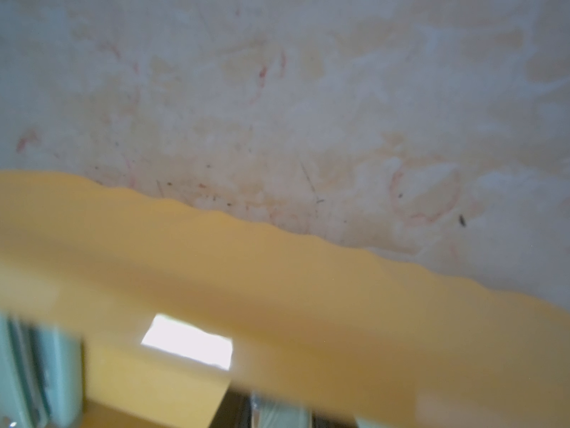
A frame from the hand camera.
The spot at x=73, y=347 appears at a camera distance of 10.4 centimetres.
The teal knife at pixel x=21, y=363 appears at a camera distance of 9.6 centimetres.
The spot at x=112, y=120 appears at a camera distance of 8.5 centimetres.
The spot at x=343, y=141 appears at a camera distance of 7.6 centimetres.
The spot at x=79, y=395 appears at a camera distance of 11.4 centimetres.
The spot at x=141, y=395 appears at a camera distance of 11.3 centimetres.
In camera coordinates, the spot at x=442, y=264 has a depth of 8.1 centimetres.
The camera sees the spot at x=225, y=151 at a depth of 8.1 centimetres.
